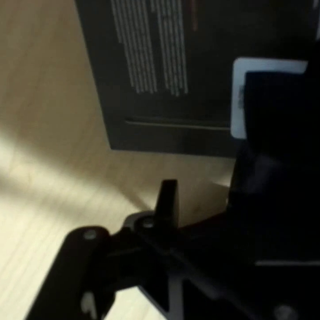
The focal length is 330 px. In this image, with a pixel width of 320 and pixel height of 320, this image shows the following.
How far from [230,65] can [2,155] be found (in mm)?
131

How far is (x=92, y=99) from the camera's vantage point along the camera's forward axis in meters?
0.168

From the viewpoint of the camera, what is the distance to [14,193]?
0.648ft

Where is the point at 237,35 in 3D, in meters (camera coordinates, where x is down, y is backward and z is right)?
(-0.052, -0.134, 0.033)

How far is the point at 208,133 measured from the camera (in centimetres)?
15.8

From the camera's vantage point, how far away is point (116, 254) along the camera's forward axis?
11.2cm

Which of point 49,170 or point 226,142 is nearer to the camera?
point 226,142

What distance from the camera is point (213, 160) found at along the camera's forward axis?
0.542ft

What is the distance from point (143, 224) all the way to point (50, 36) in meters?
0.102

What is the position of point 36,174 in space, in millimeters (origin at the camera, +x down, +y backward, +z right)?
(8, -190, -67)

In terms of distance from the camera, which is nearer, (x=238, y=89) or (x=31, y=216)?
(x=238, y=89)

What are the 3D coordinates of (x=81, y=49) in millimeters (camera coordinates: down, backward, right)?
(-51, -160, -36)

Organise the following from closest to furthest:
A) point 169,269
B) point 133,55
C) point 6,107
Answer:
point 169,269 → point 133,55 → point 6,107

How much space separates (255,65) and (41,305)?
11.5 centimetres

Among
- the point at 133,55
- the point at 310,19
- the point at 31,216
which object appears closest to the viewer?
the point at 310,19

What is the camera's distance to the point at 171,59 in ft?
0.477

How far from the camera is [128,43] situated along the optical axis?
0.148 m

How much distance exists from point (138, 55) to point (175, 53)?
0.055 feet

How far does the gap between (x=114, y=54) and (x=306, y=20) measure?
8.4 cm

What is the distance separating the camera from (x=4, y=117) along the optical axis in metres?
0.181

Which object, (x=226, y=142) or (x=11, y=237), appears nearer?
(x=226, y=142)

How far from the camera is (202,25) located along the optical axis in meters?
0.136

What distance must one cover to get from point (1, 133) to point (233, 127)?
121 mm
